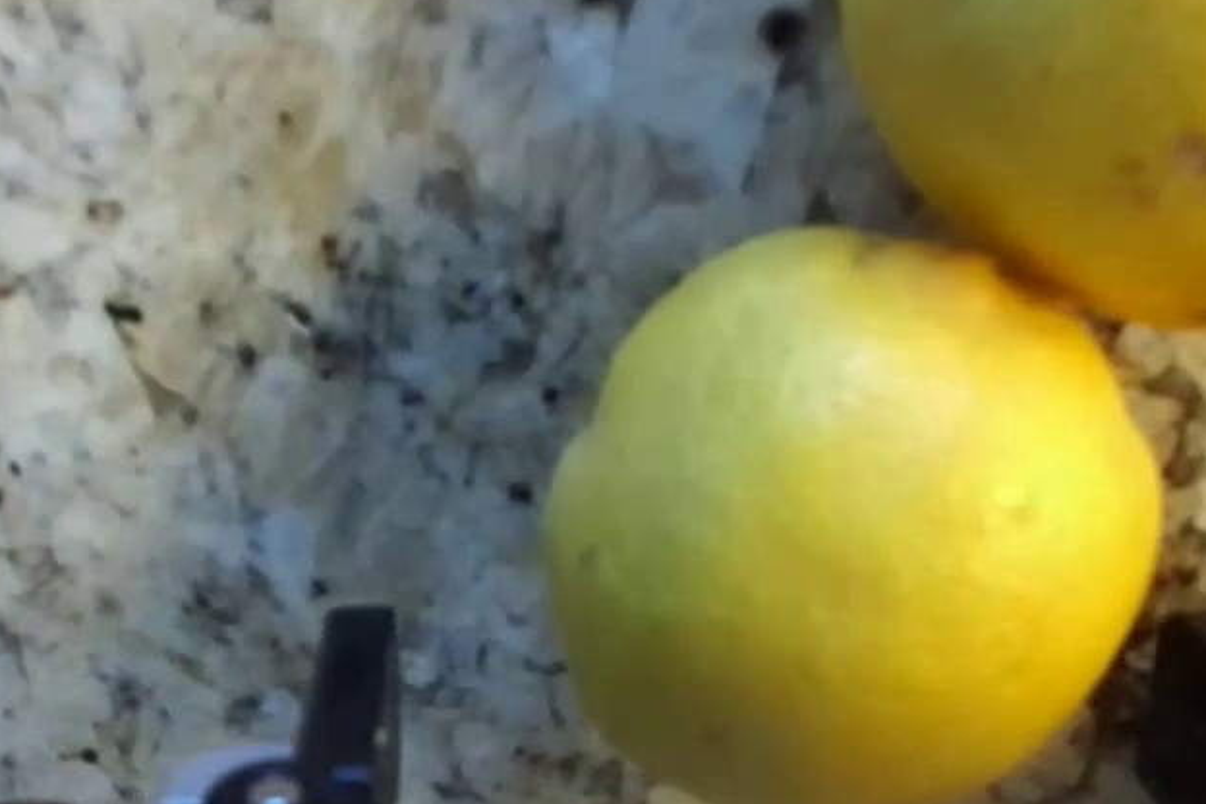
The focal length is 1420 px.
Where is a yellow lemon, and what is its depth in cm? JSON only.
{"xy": [855, 522], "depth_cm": 12.8}
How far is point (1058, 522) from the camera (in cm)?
12.9
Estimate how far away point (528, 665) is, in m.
0.20
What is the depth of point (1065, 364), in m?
0.13
